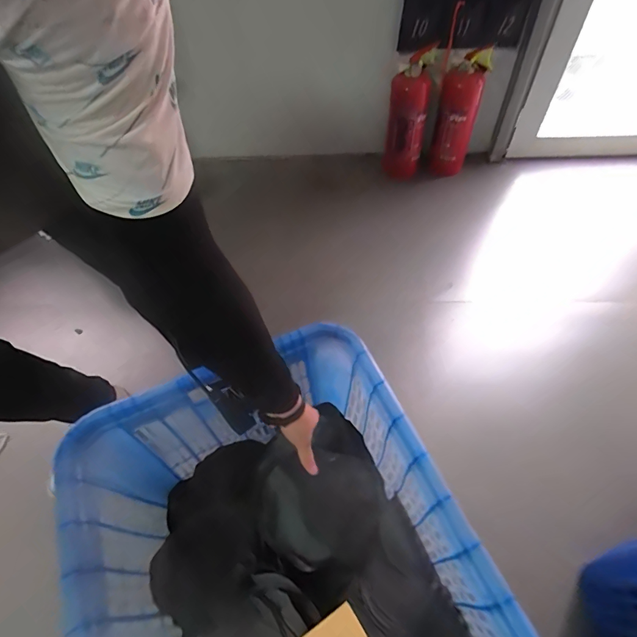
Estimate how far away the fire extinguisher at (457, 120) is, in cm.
134.8
